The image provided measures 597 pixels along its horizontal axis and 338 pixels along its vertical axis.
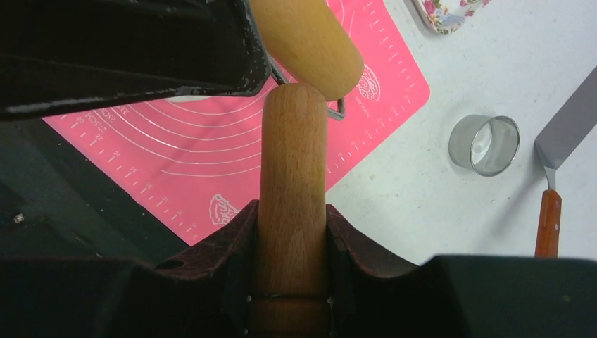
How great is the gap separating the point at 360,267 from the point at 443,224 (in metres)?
0.376

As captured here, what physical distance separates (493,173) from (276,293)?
1.148 feet

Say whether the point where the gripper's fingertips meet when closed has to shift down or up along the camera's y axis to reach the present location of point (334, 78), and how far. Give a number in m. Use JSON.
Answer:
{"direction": "up", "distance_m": 0.070}

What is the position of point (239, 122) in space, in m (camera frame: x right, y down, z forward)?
(-0.054, -0.043, 0.290)

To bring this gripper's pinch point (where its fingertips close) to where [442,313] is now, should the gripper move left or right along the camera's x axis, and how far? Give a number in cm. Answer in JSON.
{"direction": "right", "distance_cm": 2.1}

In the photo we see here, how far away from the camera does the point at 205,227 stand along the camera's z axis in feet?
1.011

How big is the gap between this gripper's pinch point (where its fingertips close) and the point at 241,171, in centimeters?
16.3

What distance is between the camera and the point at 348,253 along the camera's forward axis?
8.3 centimetres

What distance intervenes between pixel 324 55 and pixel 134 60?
111 mm

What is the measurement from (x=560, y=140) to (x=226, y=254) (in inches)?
20.10

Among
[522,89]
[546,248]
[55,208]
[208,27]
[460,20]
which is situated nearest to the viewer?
[208,27]

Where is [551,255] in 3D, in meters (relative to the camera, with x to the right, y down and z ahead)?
(0.287, 0.099, 0.340)

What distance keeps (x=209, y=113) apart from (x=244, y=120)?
0.033m

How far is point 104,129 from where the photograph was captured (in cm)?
26.1

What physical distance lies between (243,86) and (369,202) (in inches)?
11.21

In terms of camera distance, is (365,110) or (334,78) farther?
(365,110)

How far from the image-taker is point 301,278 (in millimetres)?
100

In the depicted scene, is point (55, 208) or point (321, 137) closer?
point (321, 137)

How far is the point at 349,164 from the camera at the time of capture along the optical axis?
1.098ft

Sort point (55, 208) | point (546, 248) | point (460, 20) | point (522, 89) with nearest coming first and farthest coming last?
point (55, 208)
point (460, 20)
point (546, 248)
point (522, 89)

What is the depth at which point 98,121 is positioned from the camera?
257 millimetres

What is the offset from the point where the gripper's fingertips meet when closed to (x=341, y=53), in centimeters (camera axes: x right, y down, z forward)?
(2.8, -8.1, 1.8)

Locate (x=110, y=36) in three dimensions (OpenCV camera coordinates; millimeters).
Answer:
(-40, -28, 65)

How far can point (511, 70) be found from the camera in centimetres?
36.1

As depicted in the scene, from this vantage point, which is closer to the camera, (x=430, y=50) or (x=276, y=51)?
(x=276, y=51)

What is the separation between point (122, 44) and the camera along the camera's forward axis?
6.8cm

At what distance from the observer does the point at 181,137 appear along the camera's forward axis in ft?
0.916
